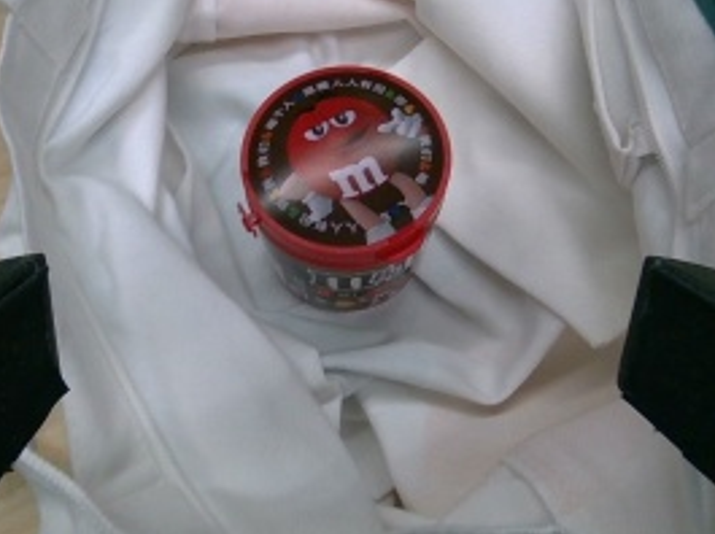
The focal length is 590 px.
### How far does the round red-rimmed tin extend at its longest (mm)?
Roughly 83 mm

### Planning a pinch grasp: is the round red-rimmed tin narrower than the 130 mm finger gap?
Yes

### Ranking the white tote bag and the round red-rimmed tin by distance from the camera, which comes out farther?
The white tote bag

